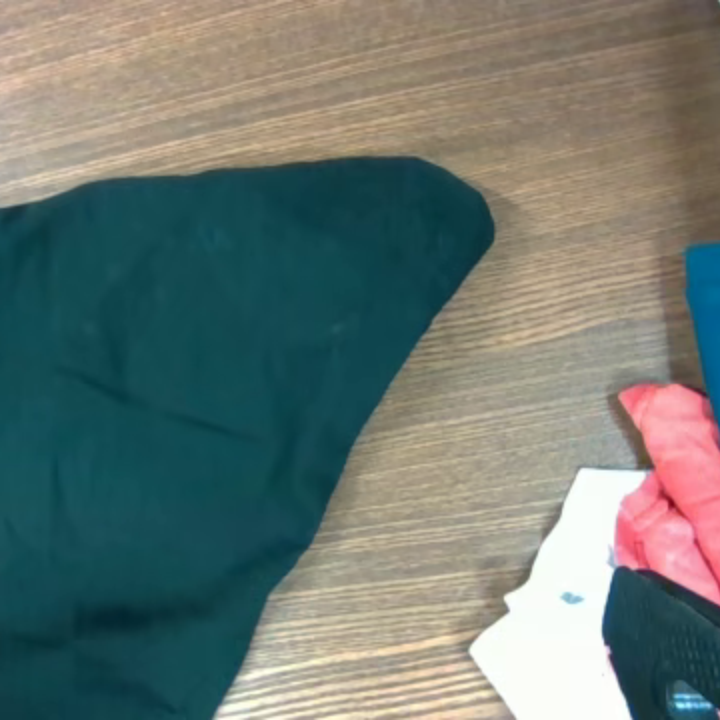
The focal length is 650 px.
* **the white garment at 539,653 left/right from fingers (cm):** right 9.7
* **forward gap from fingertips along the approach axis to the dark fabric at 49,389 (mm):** 215
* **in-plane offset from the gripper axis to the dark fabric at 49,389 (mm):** left 131, down 77
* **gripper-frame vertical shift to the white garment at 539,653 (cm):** down 15.7
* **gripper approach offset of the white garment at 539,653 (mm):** 126
